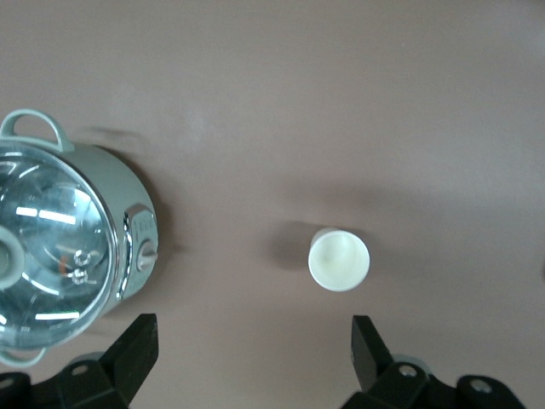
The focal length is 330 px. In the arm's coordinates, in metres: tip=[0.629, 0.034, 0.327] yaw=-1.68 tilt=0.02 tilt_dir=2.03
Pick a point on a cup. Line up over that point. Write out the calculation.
Cup: pixel (339, 260)
Going straight down, the gripper lands at: (272, 227)
Offset right in the picture ≈ 0.089 m
Offset up in the picture ≈ -0.035 m
Picture right, in the arm's axes = (cos(yaw), sin(yaw)) = (cos(-1.68), sin(-1.68)) = (-0.109, -0.994)
Picture up, in the arm's axes = (-sin(yaw), cos(yaw)) = (0.994, -0.109)
Move = offset right * picture right + offset up * picture up = 0.089 * (-0.109, -0.994) + (-0.035) * (0.994, -0.109) = (-0.044, -0.085) m
New position = tip + move = (0.629, 0.034) + (-0.044, -0.085) = (0.585, -0.051) m
Distance to move = sqrt((-0.044)^2 + (-0.085)^2) = 0.096 m
Already lined up (within 0.02 m)? 0.096 >= 0.02, so no
